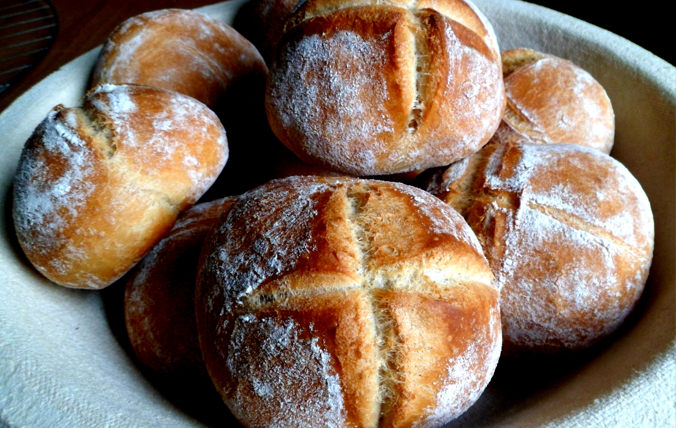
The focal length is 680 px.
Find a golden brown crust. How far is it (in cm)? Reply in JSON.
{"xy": [555, 238], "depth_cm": 25.0}
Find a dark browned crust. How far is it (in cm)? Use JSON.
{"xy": [345, 299], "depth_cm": 20.9}
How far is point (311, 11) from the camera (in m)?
0.273
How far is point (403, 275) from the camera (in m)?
0.212
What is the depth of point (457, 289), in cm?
21.7
